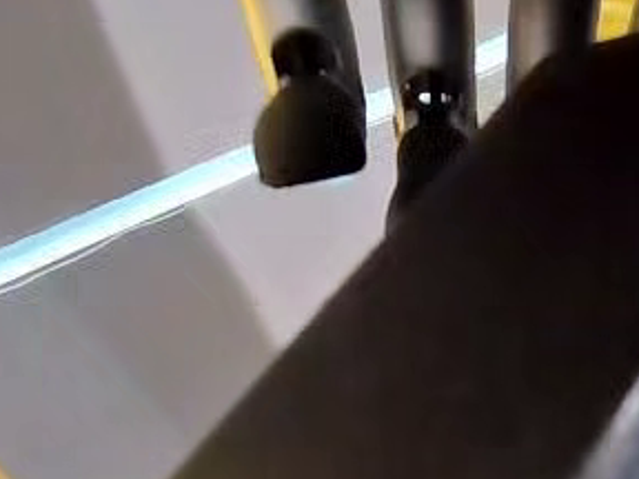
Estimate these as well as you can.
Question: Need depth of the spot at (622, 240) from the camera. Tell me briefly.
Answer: About 5.7 centimeters from the camera.

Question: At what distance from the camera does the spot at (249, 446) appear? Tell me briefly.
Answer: The depth is 7.1 centimeters.

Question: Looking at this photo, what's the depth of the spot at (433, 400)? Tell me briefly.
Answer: Maybe 6.4 centimeters.

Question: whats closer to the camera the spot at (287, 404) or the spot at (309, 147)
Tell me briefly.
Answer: The spot at (287, 404) is closer.

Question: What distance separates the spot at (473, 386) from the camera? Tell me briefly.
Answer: Roughly 6.3 centimeters.

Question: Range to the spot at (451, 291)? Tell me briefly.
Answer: About 6.9 centimeters from the camera.

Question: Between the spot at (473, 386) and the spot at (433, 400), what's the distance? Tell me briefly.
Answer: About 0.4 centimeters apart.

